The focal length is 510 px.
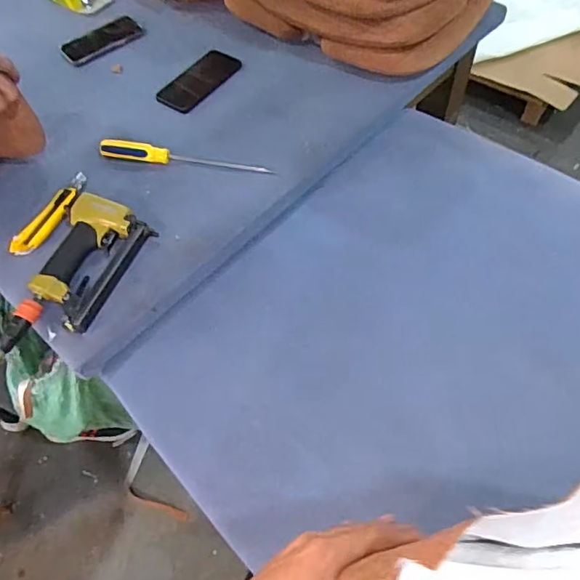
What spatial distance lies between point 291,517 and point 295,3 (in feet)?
2.767

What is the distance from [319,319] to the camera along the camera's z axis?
2.286 feet

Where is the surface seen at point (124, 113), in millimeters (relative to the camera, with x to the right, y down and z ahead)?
(-292, -312, 905)

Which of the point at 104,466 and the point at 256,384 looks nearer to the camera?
the point at 256,384

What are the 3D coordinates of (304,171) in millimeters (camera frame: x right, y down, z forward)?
(24, -190, 827)

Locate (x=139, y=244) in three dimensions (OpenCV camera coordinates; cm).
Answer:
(-21.7, -6.6, 74.3)

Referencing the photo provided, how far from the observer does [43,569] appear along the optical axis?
1262 millimetres

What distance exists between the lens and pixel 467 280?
27.52 inches

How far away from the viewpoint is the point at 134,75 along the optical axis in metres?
0.973

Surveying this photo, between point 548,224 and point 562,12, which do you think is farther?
point 562,12

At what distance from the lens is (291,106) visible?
89.2 cm

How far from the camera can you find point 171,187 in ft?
2.655

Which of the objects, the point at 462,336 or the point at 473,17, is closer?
the point at 462,336

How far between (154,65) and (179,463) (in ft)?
2.464

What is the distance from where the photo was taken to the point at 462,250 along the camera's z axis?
2.380 feet

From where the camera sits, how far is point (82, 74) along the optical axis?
963mm

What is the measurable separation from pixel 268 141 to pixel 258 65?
7.84 inches

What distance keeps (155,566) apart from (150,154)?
0.982m

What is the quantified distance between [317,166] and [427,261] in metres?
0.246

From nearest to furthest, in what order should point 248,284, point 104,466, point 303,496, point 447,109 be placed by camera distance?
1. point 303,496
2. point 248,284
3. point 447,109
4. point 104,466

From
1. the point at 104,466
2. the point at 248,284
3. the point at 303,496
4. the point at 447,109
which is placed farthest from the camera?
the point at 104,466

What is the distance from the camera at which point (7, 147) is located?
0.815 meters

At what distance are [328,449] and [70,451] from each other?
106.5 centimetres
